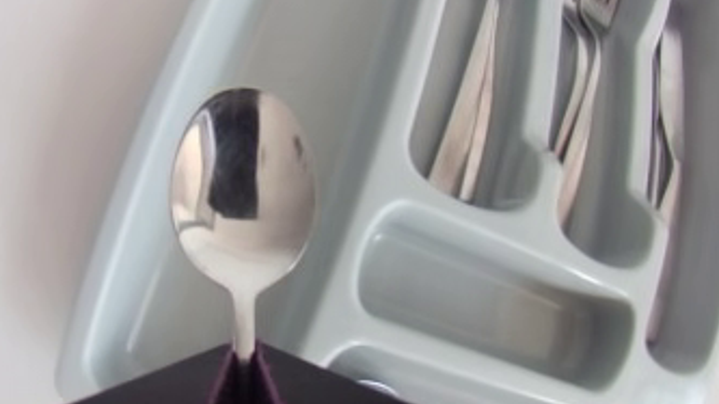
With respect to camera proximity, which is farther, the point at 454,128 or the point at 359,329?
the point at 454,128

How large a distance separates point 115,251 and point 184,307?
1.88 inches

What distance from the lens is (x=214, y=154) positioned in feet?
0.30

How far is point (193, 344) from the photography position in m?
0.19

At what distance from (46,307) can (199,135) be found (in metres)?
0.15

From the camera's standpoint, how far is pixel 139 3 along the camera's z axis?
0.22 metres

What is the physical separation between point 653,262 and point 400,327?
0.390 feet

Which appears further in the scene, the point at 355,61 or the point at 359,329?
the point at 355,61

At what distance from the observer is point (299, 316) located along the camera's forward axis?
0.18 metres

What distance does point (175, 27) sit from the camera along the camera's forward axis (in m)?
0.22

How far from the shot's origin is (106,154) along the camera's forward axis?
0.662ft

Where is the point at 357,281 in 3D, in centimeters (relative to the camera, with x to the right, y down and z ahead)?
(0.0, 2.7, 16.8)

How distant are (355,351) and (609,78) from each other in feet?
0.67

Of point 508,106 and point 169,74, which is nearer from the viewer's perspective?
point 169,74

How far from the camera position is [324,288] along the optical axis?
16.6 cm

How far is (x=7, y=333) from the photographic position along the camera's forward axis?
177mm

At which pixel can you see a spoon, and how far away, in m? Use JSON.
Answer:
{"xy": [245, 186], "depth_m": 0.094}

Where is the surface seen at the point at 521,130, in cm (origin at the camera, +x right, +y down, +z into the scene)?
(7.3, -3.1, 20.9)
